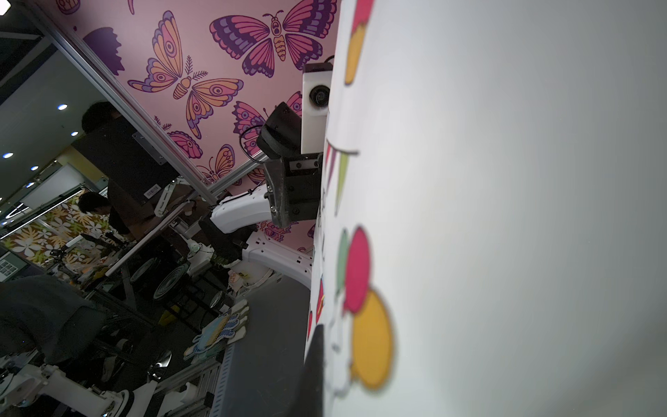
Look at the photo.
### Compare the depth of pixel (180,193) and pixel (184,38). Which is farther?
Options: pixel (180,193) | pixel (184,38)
pixel (180,193)

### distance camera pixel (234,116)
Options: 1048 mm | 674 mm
674 mm

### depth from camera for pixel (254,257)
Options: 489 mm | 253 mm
489 mm

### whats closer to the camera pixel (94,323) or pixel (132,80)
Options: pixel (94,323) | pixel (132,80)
pixel (132,80)

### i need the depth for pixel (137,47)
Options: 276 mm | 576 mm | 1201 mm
576 mm

